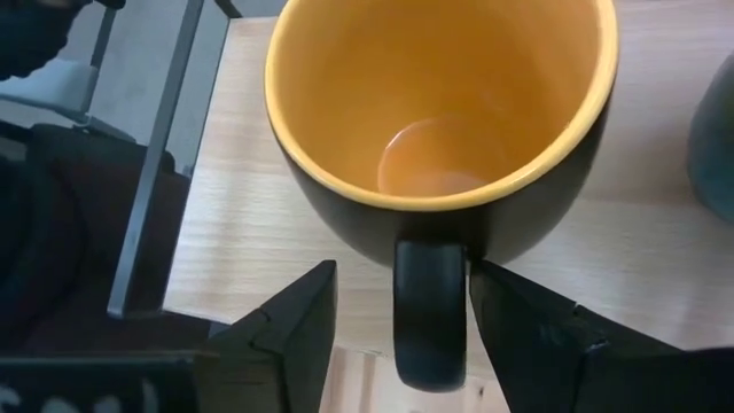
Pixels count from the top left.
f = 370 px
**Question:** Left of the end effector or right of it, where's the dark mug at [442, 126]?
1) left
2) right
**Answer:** 2)

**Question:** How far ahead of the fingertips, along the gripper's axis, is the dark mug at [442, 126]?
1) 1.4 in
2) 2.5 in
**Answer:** 2)

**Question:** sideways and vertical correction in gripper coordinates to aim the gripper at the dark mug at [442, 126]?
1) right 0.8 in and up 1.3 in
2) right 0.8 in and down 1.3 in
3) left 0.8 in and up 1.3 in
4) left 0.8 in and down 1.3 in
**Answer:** 1)

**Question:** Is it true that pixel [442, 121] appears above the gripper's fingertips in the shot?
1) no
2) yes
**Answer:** 2)

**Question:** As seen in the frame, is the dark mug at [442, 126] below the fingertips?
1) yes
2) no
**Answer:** 2)

